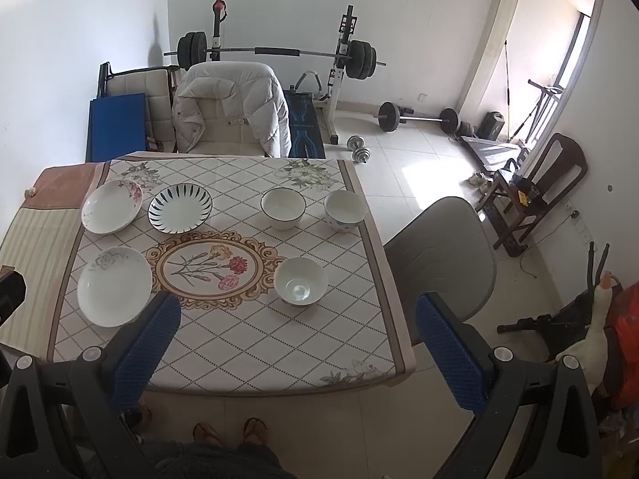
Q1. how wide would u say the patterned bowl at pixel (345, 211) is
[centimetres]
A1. 11.6

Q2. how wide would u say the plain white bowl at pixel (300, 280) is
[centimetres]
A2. 12.0

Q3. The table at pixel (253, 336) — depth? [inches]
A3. 21.4

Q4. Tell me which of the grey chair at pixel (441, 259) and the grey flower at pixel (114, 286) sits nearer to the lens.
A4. grey flower

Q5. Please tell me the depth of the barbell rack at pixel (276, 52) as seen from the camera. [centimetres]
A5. 186.4

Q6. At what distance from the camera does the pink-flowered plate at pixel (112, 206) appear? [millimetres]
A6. 715

